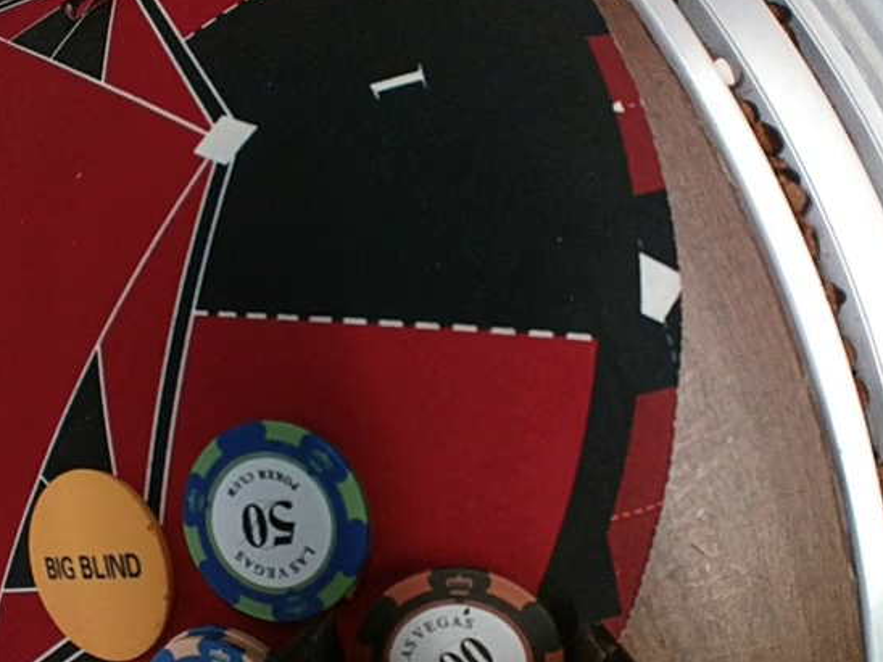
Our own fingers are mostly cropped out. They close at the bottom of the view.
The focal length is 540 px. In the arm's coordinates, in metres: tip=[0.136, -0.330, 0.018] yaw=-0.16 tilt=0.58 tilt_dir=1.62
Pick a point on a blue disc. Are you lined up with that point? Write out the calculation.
Blue disc: pixel (274, 506)
Where the gripper would land: (454, 649)
Offset right in the picture ≈ -0.034 m
Offset up in the picture ≈ 0.027 m
Picture right, in the arm's axes = (cos(yaw), sin(yaw)) = (cos(-0.16), sin(-0.16)) = (0.987, -0.159)
Picture up, in the arm's axes = (-sin(yaw), cos(yaw)) = (0.159, 0.987)
Move = offset right × picture right + offset up × picture up = -0.034 × (0.987, -0.159) + 0.027 × (0.159, 0.987) = (-0.029, 0.032) m
Goal = tip + move = (0.136, -0.330) + (-0.029, 0.032) = (0.107, -0.298) m
Length of the move = √((-0.029)² + 0.032²) = 0.043 m
Lined up (within 0.02 m)? 0.043 ≥ 0.02, so no
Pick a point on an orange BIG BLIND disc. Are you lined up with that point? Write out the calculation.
Orange BIG BLIND disc: pixel (99, 550)
Where the gripper would land: (454, 649)
Offset right in the picture ≈ -0.086 m
Offset up in the picture ≈ 0.011 m
Picture right, in the arm's axes = (cos(yaw), sin(yaw)) = (cos(-0.16), sin(-0.16)) = (0.987, -0.159)
Picture up, in the arm's axes = (-sin(yaw), cos(yaw)) = (0.159, 0.987)
Move = offset right × picture right + offset up × picture up = -0.086 × (0.987, -0.159) + 0.011 × (0.159, 0.987) = (-0.083, 0.025) m
Goal = tip + move = (0.136, -0.330) + (-0.083, 0.025) = (0.053, -0.305) m
Length of the move = √((-0.083)² + 0.025²) = 0.087 m
Lined up (within 0.02 m)? 0.087 ≥ 0.02, so no
